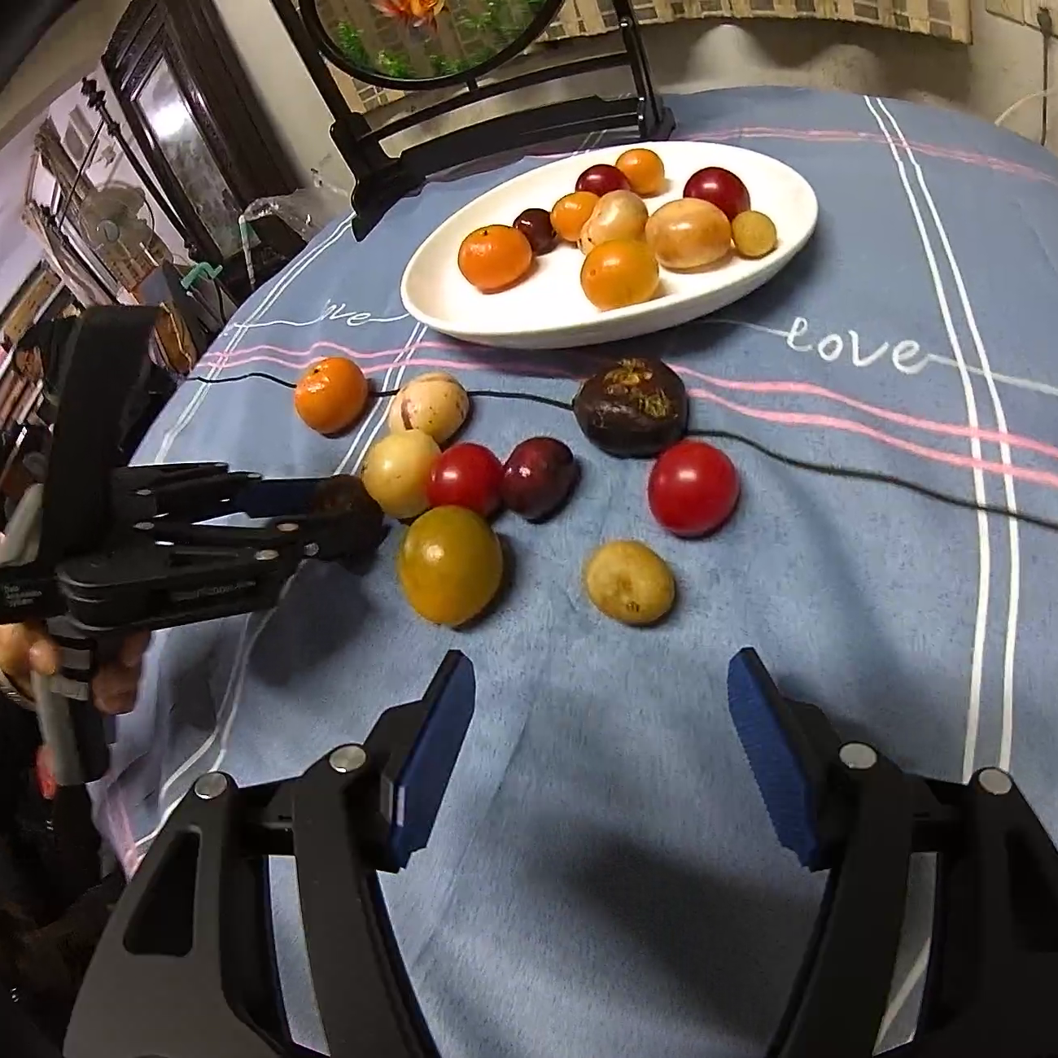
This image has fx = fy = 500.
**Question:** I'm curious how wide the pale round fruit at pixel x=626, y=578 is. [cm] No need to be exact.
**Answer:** Approximately 3 cm.

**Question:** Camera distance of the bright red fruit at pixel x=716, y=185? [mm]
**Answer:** The depth is 229 mm.

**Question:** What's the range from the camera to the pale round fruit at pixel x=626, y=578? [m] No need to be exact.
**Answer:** Its depth is about 0.15 m.

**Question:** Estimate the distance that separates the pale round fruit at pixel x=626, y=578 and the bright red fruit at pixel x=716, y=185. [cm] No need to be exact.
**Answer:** I'd say 23 cm.

